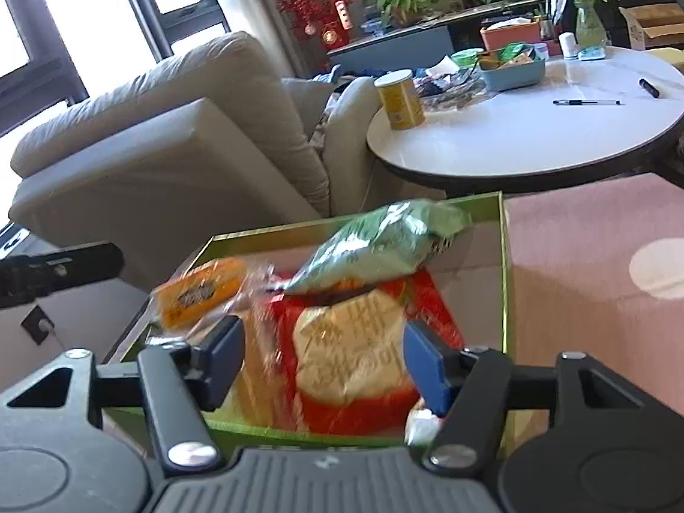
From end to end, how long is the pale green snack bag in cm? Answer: 13.3 cm.
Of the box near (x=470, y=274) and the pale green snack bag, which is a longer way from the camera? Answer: The box.
